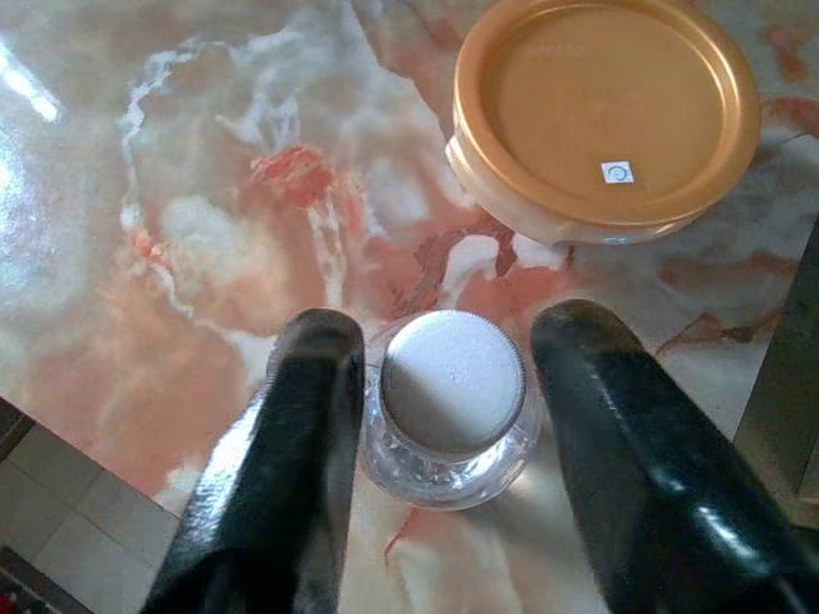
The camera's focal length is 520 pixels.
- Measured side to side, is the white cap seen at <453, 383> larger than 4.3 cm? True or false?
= false
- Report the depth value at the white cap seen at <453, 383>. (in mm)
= 98
